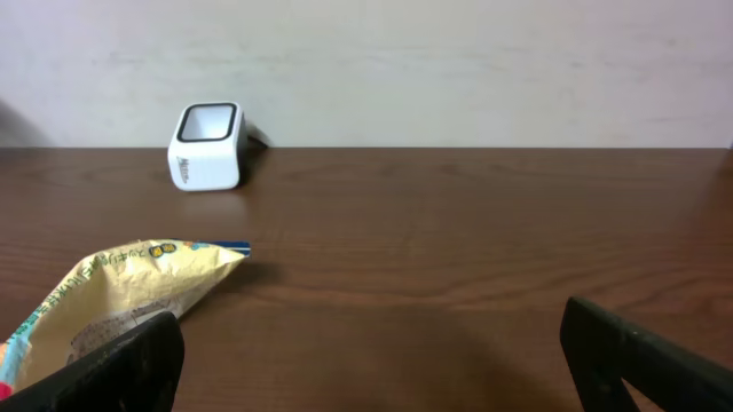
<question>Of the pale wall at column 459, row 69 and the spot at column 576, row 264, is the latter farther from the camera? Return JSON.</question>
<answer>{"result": false}</answer>
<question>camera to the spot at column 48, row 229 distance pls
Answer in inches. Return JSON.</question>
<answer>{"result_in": 16.8}</answer>
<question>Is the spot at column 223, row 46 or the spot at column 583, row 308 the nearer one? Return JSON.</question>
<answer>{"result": "spot at column 583, row 308"}</answer>
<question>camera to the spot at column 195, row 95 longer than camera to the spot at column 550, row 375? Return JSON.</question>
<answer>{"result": true}</answer>
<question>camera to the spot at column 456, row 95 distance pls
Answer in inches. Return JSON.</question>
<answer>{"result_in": 21.8}</answer>
